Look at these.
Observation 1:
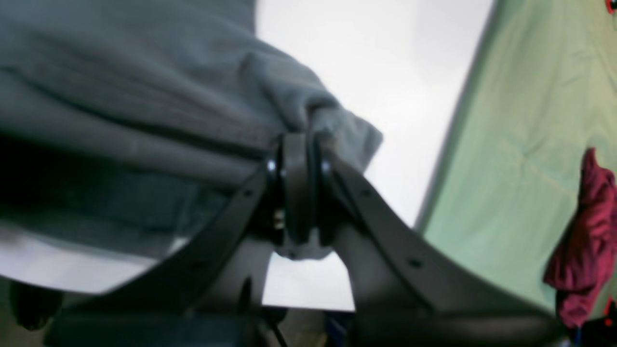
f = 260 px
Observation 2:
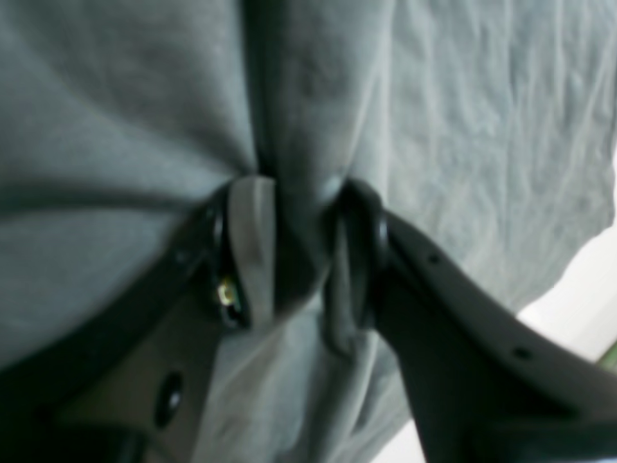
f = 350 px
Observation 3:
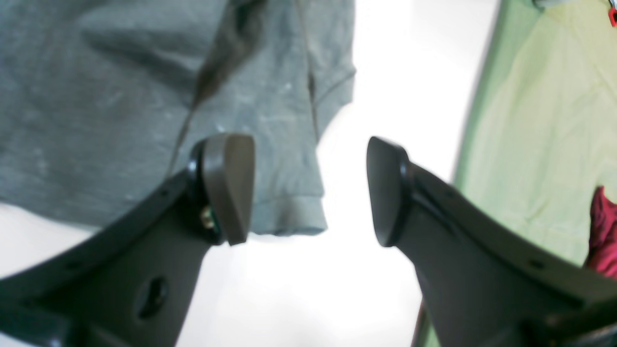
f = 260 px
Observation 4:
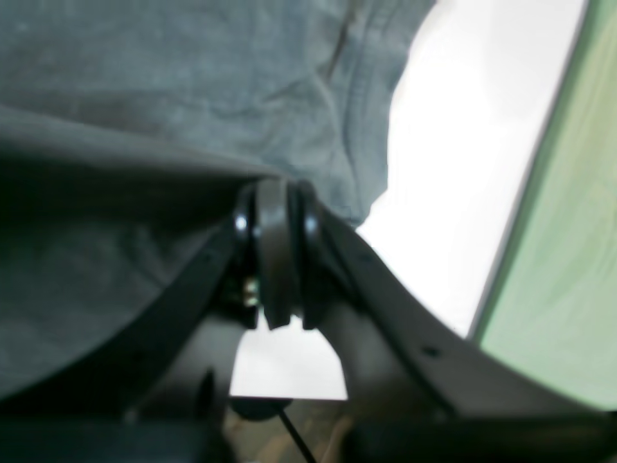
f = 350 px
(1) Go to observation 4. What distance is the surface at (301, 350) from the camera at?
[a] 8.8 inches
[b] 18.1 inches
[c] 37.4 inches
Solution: [a]
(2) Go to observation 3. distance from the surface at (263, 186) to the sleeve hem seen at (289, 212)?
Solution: 1.1 inches
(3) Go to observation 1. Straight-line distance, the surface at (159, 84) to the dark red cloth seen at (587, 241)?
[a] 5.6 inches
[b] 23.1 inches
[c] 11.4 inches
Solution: [b]
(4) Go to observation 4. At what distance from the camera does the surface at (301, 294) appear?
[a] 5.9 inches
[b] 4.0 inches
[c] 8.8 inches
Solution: [b]
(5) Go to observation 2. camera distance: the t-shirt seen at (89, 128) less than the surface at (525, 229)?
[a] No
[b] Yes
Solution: [b]
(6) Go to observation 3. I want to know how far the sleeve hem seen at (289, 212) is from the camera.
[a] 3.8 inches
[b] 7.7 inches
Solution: [b]
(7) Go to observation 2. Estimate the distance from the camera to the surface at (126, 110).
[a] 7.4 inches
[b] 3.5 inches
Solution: [b]
